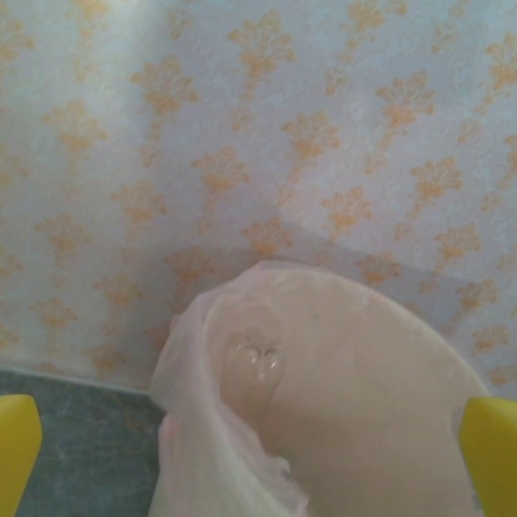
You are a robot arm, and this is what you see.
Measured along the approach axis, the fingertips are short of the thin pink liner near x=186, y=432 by 133 millimeters.
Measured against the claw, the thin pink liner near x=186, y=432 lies left.
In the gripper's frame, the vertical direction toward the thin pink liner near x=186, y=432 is down.
